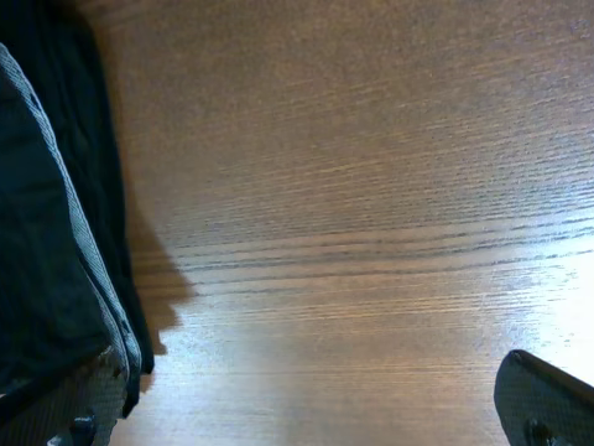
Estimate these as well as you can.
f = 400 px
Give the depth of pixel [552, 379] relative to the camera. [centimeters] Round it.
Roughly 7 centimeters
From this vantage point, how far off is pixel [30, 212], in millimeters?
Roughly 279 millimeters
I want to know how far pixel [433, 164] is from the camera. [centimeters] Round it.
Roughly 21 centimeters
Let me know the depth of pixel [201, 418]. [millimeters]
Roughly 333 millimeters
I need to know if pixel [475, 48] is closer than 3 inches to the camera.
No
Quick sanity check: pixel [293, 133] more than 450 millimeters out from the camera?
No
